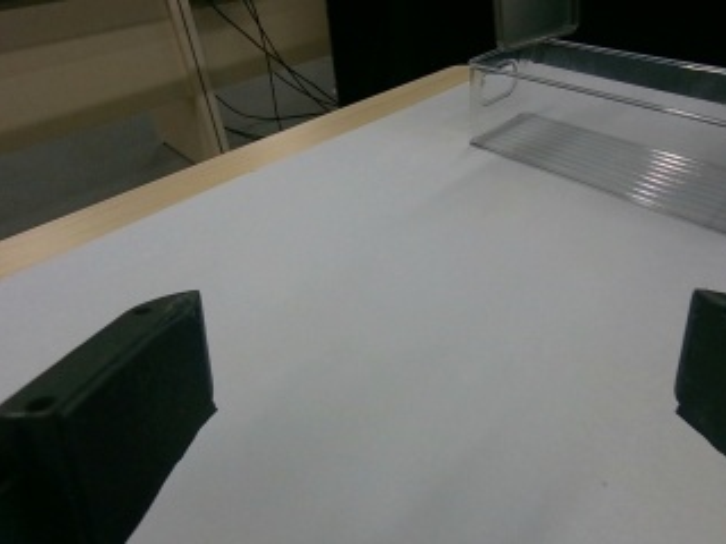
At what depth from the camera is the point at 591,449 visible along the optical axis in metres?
0.21

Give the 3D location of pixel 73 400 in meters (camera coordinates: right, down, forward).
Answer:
(-0.034, 0.015, 0.061)

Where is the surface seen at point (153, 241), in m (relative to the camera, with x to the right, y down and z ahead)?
(-0.151, -0.022, 0.370)

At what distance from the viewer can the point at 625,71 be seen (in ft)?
1.30

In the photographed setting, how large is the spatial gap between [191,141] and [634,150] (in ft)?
5.69

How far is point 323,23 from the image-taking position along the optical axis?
173.4 cm

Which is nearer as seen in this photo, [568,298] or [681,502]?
[681,502]

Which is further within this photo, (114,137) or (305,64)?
(114,137)

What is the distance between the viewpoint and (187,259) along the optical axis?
1.144 feet

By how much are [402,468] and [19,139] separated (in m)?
1.57

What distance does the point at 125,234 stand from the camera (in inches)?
14.94

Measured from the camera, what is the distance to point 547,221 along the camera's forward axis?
350 mm

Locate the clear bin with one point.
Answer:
(672,137)

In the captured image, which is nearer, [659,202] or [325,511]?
[325,511]

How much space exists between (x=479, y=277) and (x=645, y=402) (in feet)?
0.39

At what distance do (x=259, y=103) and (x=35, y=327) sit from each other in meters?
1.82

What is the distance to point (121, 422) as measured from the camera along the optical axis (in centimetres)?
6.8

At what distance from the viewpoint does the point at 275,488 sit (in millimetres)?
214
